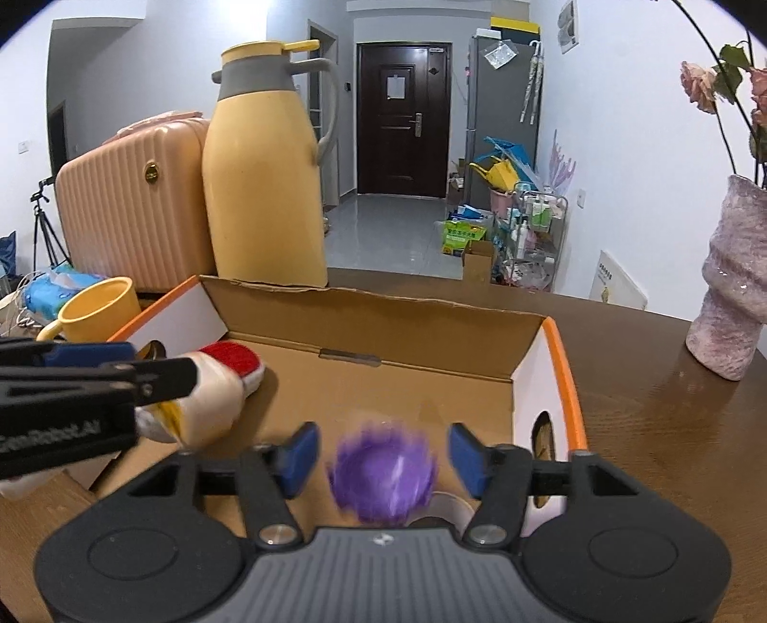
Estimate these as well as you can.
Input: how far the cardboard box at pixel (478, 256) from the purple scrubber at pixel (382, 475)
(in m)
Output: 1.941 meters
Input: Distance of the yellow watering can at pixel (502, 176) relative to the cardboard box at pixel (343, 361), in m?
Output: 2.362 meters
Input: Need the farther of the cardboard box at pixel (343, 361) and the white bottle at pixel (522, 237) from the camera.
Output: The white bottle
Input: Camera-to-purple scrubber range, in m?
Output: 0.131 meters
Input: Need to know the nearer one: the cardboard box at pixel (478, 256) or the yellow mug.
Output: The yellow mug
